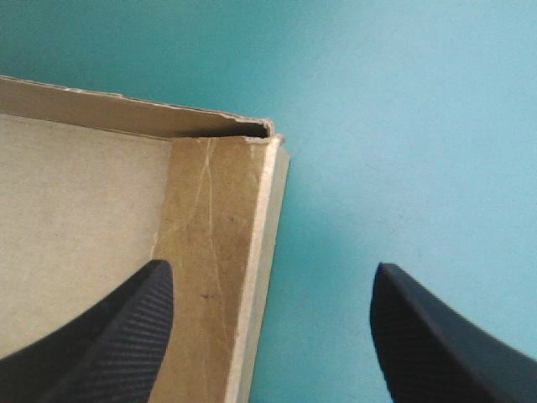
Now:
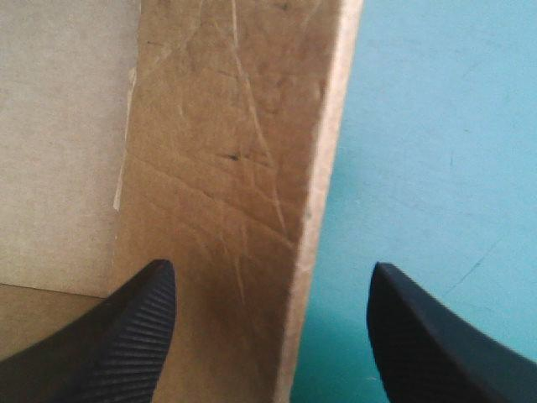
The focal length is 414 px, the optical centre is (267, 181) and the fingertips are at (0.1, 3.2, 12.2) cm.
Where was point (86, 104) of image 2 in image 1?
[128, 250]
